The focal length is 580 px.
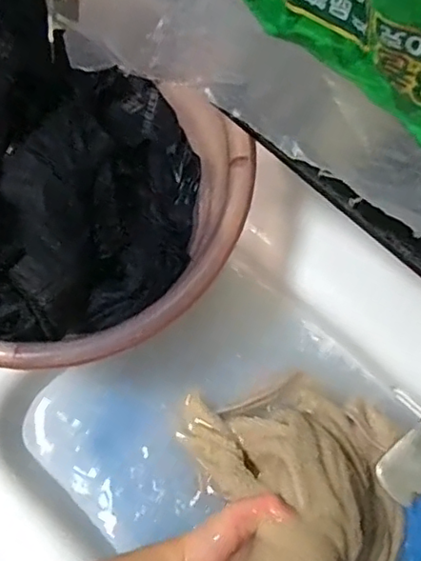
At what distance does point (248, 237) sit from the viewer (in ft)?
1.911

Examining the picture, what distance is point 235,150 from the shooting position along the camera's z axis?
478 millimetres

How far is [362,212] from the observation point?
43.0 centimetres

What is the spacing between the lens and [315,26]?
0.251 meters

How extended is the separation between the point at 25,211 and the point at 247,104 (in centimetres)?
22.8

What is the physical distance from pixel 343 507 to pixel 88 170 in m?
0.351

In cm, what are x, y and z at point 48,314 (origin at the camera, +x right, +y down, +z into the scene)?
(-13.0, 2.8, 45.3)

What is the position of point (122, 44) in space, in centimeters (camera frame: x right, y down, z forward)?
(-4.9, -12.9, 32.2)

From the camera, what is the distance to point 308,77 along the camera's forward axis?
27.6cm

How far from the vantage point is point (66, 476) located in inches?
21.94

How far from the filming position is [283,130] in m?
0.307

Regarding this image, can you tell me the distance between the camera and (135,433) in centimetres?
57.9

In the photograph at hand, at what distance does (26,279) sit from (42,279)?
13 millimetres

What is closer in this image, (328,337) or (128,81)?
(128,81)

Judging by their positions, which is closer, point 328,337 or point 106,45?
point 106,45

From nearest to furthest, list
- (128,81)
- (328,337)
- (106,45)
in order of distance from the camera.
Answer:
1. (106,45)
2. (128,81)
3. (328,337)

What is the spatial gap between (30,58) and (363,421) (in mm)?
451

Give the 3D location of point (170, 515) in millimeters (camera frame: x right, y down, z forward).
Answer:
(-41, 232, 557)

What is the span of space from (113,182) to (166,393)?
225 millimetres

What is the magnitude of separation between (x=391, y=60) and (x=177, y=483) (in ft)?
1.495

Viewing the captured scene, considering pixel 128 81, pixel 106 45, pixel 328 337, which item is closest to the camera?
pixel 106 45

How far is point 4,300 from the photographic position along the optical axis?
0.439m
